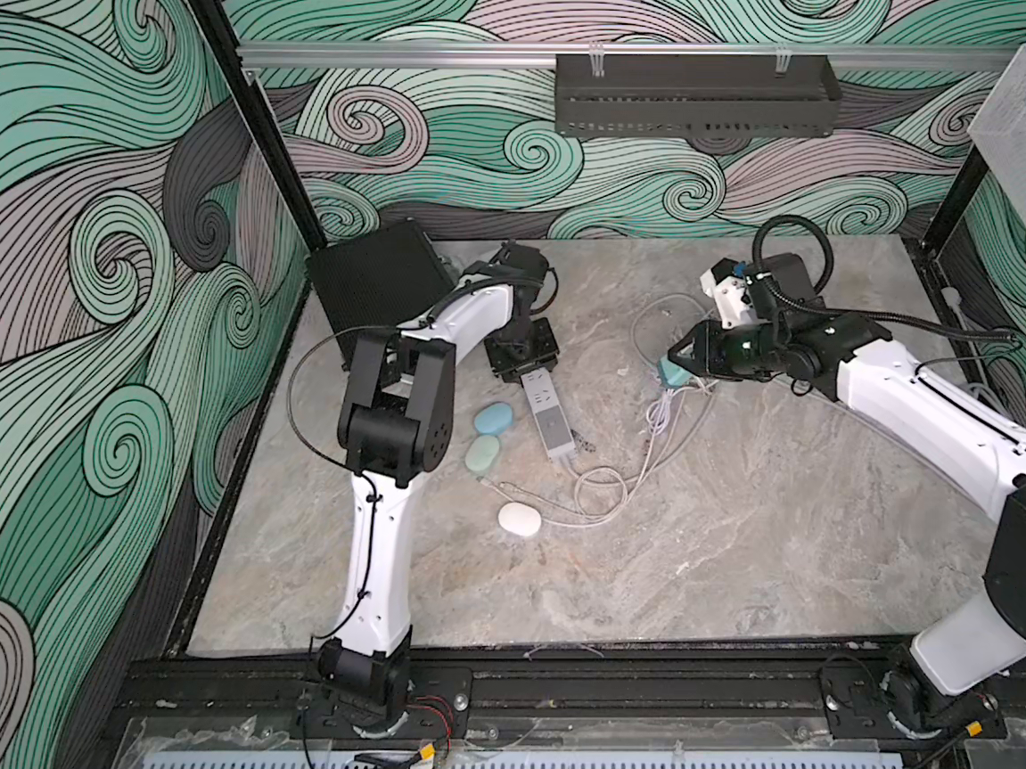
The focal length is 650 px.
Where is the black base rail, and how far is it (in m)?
(480, 691), 0.764 m
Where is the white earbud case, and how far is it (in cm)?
(520, 518), 87.8 cm
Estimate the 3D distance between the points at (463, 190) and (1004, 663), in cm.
101.8
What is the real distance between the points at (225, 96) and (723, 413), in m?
0.903
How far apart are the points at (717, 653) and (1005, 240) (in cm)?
79.6
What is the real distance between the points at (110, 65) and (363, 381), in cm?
50.6
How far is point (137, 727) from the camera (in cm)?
73.4
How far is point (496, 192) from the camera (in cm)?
120.0
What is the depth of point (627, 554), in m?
0.865
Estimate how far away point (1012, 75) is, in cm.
91.1
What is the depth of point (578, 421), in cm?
99.7
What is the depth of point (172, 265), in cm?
85.6
